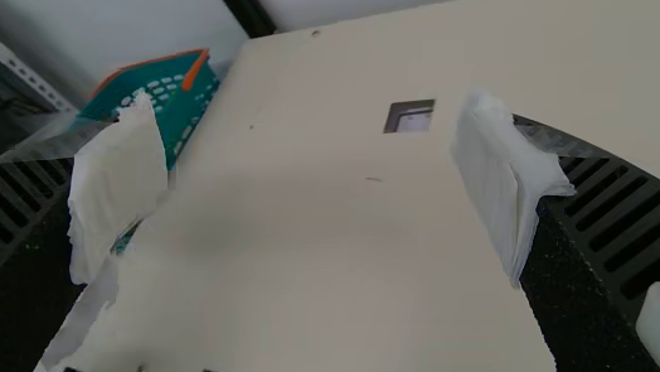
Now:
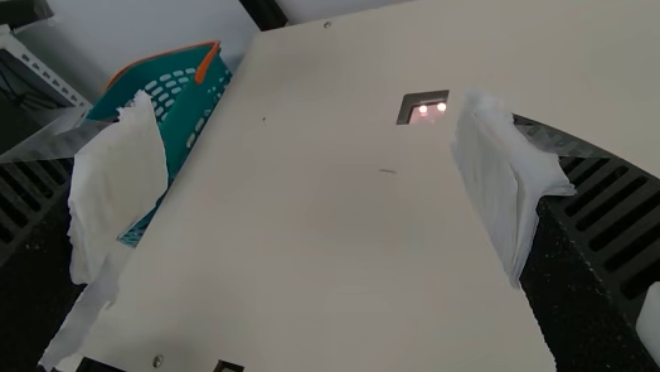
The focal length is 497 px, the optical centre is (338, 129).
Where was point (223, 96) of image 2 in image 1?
[211, 103]
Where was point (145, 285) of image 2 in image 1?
[130, 294]
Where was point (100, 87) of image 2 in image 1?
[87, 93]
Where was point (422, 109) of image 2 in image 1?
[409, 117]
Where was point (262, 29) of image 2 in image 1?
[251, 36]
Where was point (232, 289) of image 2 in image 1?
[218, 297]
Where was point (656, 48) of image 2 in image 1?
[639, 60]
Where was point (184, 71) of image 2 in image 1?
[172, 78]
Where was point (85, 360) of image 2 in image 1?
[67, 370]
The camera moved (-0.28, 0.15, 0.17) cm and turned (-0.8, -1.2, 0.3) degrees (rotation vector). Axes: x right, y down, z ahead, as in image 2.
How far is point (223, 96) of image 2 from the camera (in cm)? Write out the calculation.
Match in image 1: (211, 103)
Lens distortion: small
With the camera's turn undone = (211, 103) rotated by (0.8, 1.2, -0.3) degrees = (222, 97)
Disparity in x = 222 - 223 = -1 px, too small to triangulate
Depth: about 86.2 cm
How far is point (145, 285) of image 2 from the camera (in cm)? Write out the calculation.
Match in image 1: (130, 294)
Lens distortion: small
With the camera's turn undone = (130, 294) rotated by (0.8, 1.2, -0.3) degrees = (144, 286)
Disparity in x = 144 - 145 = -1 px, too small to triangulate
Depth: about 65.9 cm
